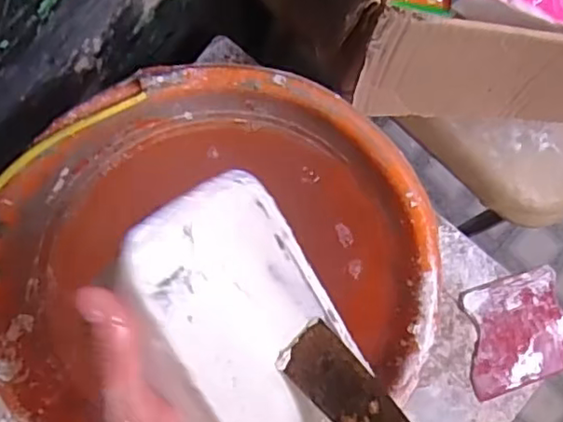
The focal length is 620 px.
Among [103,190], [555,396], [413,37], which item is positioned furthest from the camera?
[555,396]

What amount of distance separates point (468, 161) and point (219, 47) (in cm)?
24.6

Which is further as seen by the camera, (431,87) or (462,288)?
(462,288)

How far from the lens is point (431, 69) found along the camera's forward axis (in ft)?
1.312

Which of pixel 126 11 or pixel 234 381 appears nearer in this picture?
pixel 234 381

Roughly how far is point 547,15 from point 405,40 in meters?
0.177

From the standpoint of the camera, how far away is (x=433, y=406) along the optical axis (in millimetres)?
576

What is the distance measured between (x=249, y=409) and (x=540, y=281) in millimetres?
372

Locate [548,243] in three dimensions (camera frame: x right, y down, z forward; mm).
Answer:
(462, 56, 1027)

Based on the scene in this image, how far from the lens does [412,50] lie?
0.381 meters

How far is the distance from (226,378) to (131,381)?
7.1 cm

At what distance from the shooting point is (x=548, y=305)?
577 millimetres

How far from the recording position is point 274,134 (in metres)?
0.446

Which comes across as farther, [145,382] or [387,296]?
[387,296]

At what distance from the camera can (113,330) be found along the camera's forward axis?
0.824 feet

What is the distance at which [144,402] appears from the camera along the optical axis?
255 mm

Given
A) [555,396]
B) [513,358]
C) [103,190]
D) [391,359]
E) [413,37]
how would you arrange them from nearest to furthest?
[413,37] → [391,359] → [103,190] → [513,358] → [555,396]

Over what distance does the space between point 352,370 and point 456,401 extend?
300 mm

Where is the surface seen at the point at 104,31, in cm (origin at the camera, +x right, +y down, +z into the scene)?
(-12.4, -12.8, 46.5)

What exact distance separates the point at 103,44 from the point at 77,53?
0.075ft

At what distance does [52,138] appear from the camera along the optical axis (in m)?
0.384

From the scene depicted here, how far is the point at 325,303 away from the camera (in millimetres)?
342

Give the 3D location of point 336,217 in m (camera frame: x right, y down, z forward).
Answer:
(0.040, 0.005, 0.447)
